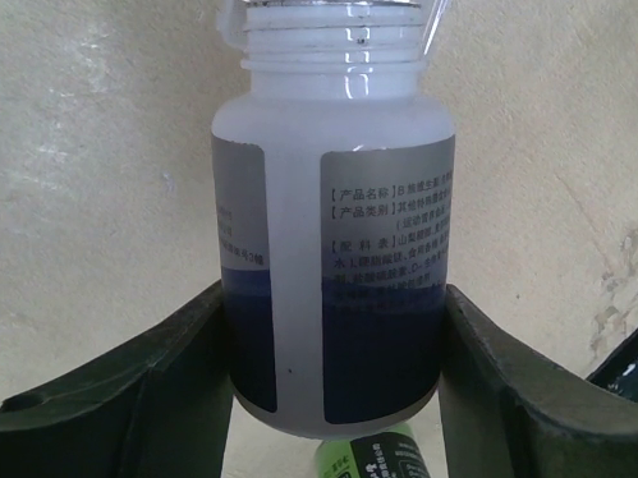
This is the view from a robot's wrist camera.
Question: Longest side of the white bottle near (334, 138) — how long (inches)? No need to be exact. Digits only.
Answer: 3

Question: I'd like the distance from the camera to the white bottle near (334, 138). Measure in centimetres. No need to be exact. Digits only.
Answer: 9

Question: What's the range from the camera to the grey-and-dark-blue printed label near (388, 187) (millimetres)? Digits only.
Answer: 98

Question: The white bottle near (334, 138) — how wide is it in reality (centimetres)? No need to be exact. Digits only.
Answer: 4

